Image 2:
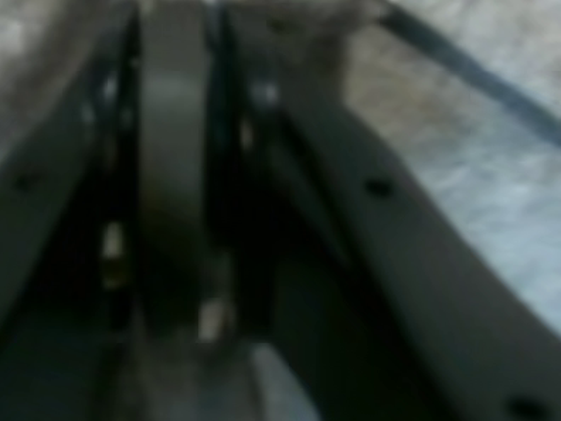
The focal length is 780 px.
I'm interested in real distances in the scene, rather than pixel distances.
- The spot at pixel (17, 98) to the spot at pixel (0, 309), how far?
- Roughly 58 mm
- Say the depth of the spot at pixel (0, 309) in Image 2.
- Roughly 66 mm
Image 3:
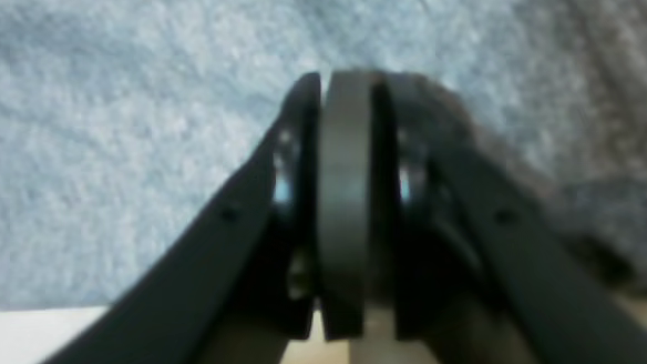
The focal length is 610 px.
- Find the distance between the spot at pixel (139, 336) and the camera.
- Roughly 65 mm
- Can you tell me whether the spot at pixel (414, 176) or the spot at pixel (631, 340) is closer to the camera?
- The spot at pixel (631, 340)
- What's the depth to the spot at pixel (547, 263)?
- Roughly 72 mm
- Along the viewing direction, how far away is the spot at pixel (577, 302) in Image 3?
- Roughly 66 mm
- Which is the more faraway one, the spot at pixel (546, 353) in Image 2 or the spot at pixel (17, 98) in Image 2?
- The spot at pixel (17, 98) in Image 2
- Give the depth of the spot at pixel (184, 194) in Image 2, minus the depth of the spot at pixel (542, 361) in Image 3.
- 36 mm
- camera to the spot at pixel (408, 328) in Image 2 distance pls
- Roughly 66 mm
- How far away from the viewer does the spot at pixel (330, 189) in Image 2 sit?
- Roughly 82 mm
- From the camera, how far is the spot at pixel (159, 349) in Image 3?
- Roughly 63 mm
